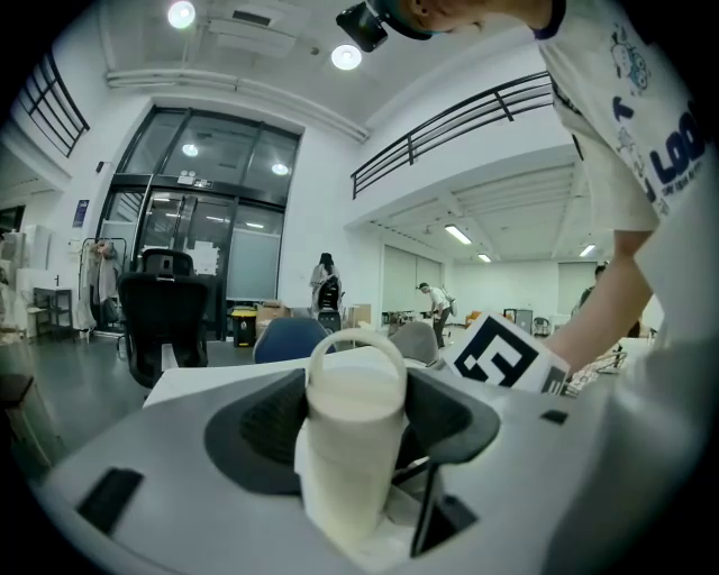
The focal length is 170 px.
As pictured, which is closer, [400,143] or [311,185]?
[400,143]

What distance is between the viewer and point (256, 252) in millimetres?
2687

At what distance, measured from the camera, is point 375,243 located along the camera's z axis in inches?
153.65

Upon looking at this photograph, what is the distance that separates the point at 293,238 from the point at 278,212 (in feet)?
2.164

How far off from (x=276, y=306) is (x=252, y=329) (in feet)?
1.772

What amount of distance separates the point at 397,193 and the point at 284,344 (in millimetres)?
2452

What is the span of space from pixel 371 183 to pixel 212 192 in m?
2.898

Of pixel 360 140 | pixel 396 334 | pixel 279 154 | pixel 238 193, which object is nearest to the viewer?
pixel 396 334

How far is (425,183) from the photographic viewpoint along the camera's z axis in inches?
75.25

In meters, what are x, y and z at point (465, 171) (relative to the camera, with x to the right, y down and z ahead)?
(1.221, -1.308, 1.481)

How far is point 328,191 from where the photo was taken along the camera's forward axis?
10.423 feet

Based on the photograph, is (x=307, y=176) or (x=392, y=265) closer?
(x=307, y=176)

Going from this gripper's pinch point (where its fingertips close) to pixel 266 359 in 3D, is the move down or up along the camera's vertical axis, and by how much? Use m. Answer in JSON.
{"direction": "down", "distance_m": 0.307}

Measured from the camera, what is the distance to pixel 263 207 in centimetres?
271.2

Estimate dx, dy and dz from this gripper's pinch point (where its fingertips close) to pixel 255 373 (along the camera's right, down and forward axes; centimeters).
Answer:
(-27.3, 17.3, 26.5)

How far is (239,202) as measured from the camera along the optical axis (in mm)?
2464

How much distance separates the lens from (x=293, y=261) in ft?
9.355

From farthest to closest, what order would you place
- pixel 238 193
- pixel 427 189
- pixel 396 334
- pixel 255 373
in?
pixel 238 193 → pixel 427 189 → pixel 396 334 → pixel 255 373

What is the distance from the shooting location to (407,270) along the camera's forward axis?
15.343ft

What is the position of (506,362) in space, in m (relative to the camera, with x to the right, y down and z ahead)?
(0.100, 0.050, 0.086)

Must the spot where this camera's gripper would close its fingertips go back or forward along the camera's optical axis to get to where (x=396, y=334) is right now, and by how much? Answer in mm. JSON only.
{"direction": "forward", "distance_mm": 1111}

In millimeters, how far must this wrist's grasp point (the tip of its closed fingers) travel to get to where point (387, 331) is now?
3972

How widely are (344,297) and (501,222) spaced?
12.140 feet

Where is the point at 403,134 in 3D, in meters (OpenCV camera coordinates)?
(0.878, -2.878, 2.456)

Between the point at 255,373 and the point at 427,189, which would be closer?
the point at 255,373

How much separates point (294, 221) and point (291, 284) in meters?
1.147

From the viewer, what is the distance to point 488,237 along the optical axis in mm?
3627
